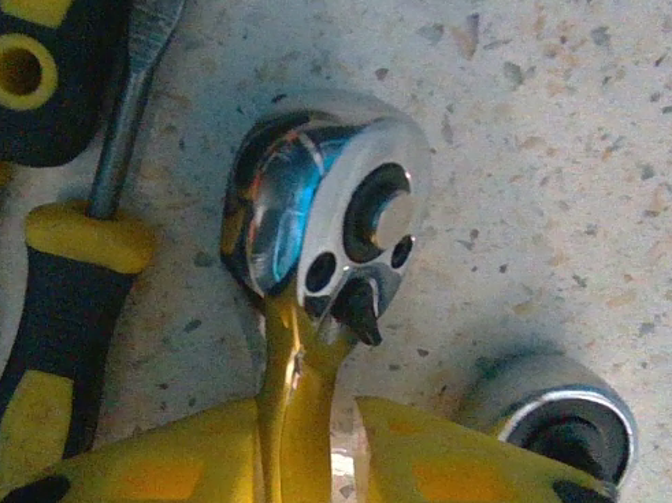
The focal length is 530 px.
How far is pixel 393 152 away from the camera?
0.229 feet

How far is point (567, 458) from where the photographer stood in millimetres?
84

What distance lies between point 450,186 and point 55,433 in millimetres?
69

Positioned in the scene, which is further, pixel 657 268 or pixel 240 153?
pixel 657 268

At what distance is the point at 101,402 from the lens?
0.285 ft

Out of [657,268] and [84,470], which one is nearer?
[84,470]

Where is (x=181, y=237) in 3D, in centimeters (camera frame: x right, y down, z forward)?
(-2.4, -0.2, 8.0)

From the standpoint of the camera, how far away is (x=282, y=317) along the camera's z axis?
71 millimetres

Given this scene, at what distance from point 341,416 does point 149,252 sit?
46mm

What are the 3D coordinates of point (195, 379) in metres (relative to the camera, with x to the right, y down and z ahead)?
(-0.024, 0.021, 0.088)

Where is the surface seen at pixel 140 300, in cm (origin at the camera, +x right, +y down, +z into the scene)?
(-3.1, 0.8, 8.2)

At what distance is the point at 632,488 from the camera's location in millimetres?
113

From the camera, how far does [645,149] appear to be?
8.9 centimetres

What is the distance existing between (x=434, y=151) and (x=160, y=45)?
0.141ft

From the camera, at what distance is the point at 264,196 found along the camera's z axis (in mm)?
65

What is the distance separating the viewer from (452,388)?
9.8 centimetres

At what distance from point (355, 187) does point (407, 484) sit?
36mm

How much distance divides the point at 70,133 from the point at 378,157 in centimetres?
3.8

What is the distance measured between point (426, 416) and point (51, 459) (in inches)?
2.14

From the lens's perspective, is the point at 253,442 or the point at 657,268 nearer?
the point at 253,442

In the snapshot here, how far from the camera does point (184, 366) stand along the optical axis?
8.7 cm
